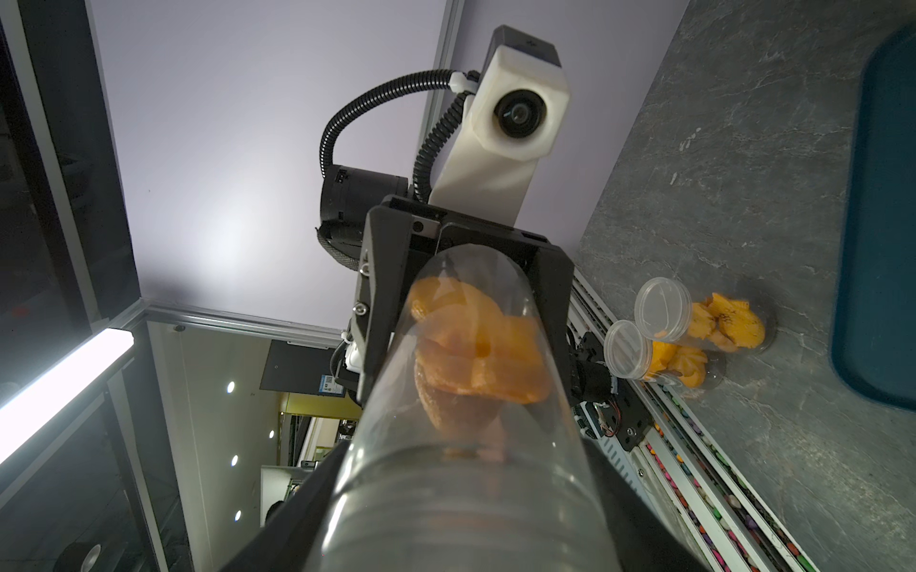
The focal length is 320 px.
1. I'd like the distance from the camera to the lid near (x=663, y=311). Reply in plain English.
0.334 m from the camera.
2. Set the gripper width for the lid near (x=663, y=311): how wide is it? Reply in plain English.
Just about 0.057 m.
3. Now find how far the jar near (x=720, y=322) is from the lid near (x=663, y=311). Reply in plain English.
Straight line: 0.086 m.
